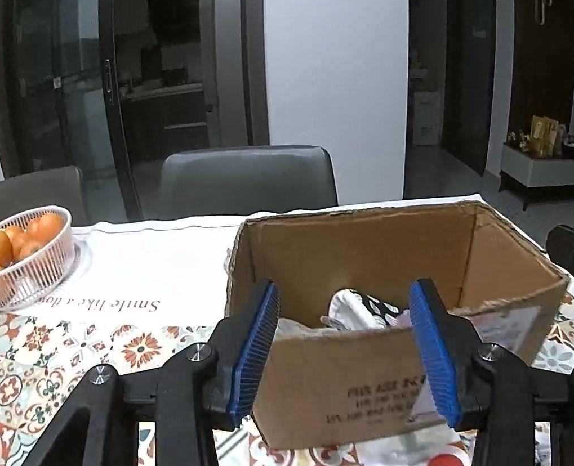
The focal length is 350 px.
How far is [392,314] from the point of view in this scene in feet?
1.084

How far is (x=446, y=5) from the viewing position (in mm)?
2674

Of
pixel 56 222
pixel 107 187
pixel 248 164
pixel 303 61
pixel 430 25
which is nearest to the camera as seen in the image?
pixel 56 222

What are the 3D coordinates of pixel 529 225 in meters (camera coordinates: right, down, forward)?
(1.527, -0.017, 1.817)

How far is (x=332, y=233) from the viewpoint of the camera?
314 mm

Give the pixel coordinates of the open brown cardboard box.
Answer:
[392,266]

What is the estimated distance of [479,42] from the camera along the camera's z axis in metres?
2.291

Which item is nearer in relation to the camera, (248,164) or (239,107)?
(248,164)

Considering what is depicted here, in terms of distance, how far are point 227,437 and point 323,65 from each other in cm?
131.1

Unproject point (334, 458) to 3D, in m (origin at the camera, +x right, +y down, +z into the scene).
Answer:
(0.032, 0.193, 0.248)

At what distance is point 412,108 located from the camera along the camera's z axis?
10.503 feet

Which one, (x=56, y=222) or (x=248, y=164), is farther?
(x=248, y=164)

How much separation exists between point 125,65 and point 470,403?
13.312 ft

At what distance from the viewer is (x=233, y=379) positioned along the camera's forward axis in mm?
76

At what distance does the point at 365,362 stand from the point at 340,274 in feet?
0.487

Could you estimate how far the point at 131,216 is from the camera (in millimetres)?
1696

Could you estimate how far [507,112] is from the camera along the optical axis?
2.050 metres

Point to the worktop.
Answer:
(39, 357)

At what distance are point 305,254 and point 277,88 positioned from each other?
3.768 ft
